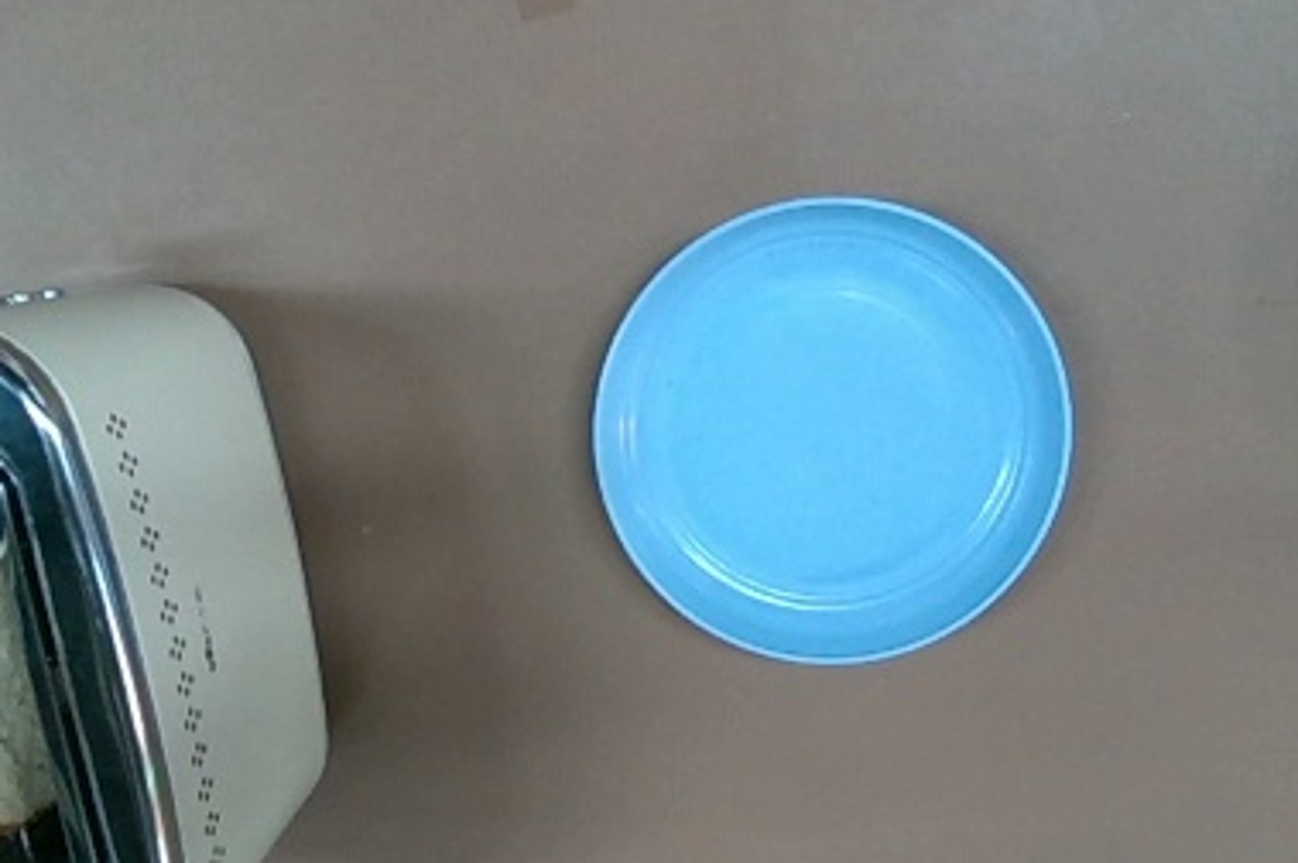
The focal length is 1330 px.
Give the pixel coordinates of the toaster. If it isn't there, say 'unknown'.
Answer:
(179,607)
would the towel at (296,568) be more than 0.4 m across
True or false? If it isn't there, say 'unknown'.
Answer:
unknown
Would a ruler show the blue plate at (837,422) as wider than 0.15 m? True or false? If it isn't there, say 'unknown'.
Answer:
true
